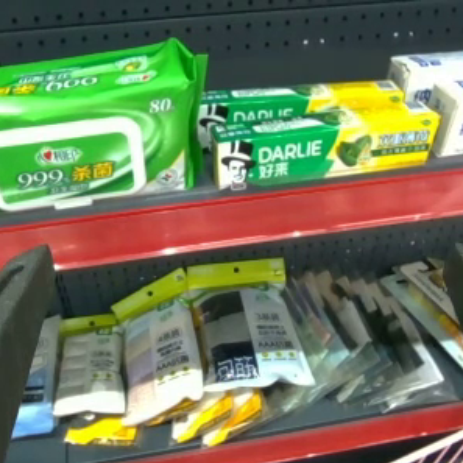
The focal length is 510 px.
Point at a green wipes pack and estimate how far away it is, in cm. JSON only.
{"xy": [58, 133], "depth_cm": 34.8}
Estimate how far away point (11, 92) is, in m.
0.35
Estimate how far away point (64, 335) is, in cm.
85.9
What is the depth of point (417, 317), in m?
1.03
